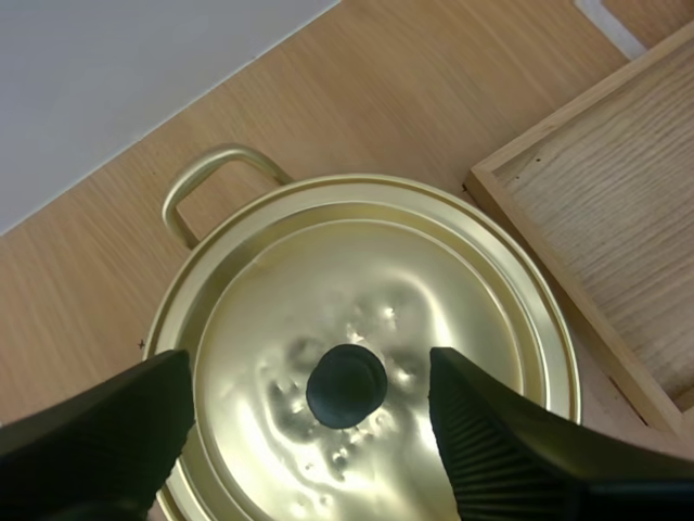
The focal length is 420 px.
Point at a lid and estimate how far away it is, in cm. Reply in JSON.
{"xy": [380, 266], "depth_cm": 17.6}
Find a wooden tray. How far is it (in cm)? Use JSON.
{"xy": [591, 189], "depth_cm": 23.1}
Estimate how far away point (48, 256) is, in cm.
27.2
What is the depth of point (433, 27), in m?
0.268
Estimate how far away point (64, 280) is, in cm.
26.8
